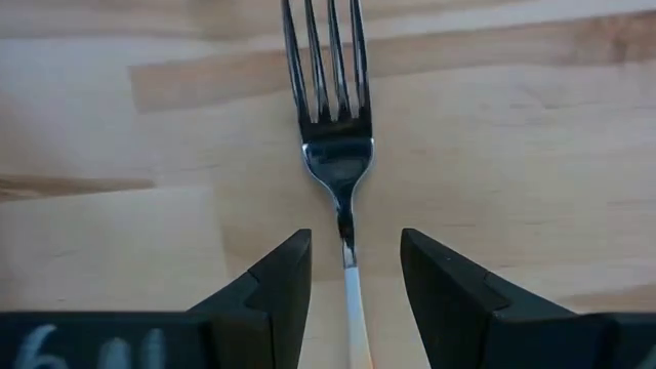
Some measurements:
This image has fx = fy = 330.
TCP aim correction toward the fork at pixel column 336, row 154	0.3 inches left, 1.0 inches up
approach-axis distance from the fingertips to the fork at pixel column 336, row 154	0.8 inches
